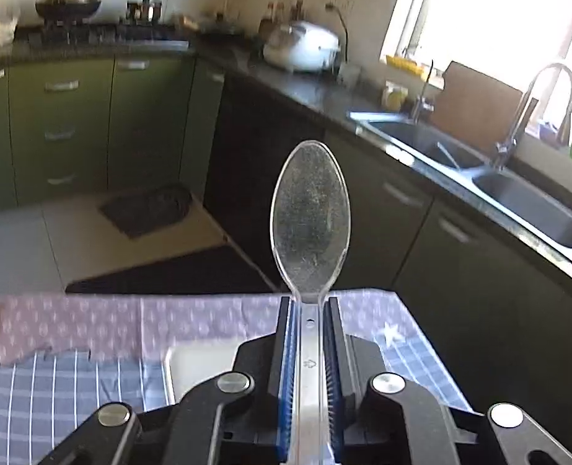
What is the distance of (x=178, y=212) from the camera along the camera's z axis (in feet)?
6.133

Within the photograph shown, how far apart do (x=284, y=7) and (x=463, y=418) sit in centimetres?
209.3

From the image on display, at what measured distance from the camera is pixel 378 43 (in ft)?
4.918

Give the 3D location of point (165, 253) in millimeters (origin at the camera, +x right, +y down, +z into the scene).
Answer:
(-530, 94, 1625)

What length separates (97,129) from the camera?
1.520 m

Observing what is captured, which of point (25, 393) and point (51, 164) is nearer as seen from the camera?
point (25, 393)

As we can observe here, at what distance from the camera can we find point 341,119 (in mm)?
1081

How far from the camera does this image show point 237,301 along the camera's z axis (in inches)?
20.43

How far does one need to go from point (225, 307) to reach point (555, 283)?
26.67 inches

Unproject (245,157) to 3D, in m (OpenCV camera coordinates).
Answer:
(-0.161, -0.293, 1.467)

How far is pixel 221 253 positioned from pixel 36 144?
0.978 m

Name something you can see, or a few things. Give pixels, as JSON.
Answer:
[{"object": "clear plastic spoon", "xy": [309, 216]}]

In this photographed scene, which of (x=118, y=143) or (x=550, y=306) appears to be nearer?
(x=550, y=306)

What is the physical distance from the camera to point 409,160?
0.935 m

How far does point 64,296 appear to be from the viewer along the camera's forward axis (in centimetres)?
44.1

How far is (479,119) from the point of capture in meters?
1.204

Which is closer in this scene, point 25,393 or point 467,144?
point 25,393

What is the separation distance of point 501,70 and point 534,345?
104.7cm
